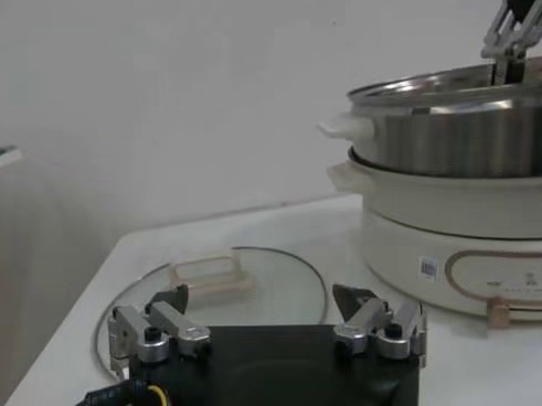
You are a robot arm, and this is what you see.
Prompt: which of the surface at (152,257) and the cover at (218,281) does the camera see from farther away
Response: the surface at (152,257)

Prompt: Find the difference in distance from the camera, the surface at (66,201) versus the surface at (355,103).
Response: about 0.315 m

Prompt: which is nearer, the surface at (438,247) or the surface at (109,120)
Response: the surface at (438,247)

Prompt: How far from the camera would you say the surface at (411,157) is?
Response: about 0.351 m

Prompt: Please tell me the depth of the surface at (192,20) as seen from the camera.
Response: about 0.639 m

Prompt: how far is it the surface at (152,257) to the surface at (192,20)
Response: about 0.423 m

